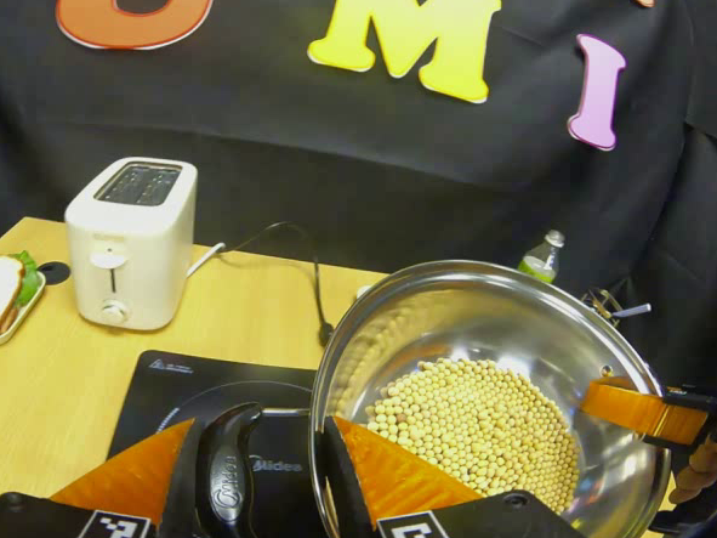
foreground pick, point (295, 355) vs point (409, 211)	point (295, 355)
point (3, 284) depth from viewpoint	0.312 m
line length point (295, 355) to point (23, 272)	0.365 m
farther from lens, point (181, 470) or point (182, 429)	point (182, 429)
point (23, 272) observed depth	0.347 m
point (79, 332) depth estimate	0.351 m
